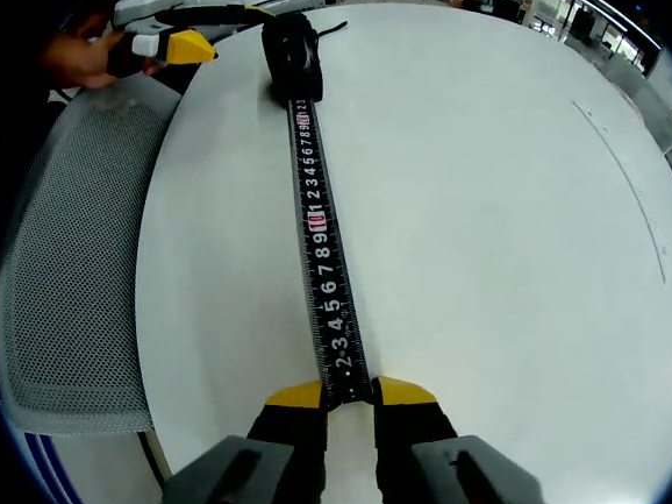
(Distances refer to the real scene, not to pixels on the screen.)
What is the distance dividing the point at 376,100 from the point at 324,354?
21.0cm

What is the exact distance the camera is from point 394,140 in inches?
6.85

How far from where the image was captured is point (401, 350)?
0.125 meters

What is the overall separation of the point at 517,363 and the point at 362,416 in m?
0.102

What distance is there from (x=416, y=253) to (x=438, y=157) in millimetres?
81

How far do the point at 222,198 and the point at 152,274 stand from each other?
0.090m

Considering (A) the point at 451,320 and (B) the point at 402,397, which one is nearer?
(B) the point at 402,397

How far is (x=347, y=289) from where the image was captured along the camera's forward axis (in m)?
0.127

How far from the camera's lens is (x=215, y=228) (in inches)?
6.66

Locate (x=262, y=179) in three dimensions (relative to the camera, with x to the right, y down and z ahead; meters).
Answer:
(-0.057, -0.055, 0.177)

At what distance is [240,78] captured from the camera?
0.822ft

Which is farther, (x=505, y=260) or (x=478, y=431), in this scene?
(x=505, y=260)

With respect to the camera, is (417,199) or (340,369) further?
(417,199)

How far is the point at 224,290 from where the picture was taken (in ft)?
0.498

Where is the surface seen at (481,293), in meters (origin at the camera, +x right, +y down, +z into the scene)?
(0.088, 0.025, 0.129)

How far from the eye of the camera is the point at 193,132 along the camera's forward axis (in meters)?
0.222

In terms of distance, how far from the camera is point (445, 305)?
5.12 inches

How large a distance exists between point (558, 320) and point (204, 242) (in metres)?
0.264

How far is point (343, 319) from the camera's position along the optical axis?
0.389 feet

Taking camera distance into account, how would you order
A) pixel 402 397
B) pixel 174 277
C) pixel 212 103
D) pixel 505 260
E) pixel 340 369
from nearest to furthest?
1. pixel 402 397
2. pixel 340 369
3. pixel 505 260
4. pixel 174 277
5. pixel 212 103

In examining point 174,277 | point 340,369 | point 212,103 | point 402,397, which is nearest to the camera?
point 402,397

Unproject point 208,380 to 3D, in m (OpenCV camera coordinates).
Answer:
(-0.087, 0.084, 0.133)

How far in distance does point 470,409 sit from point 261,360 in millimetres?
130
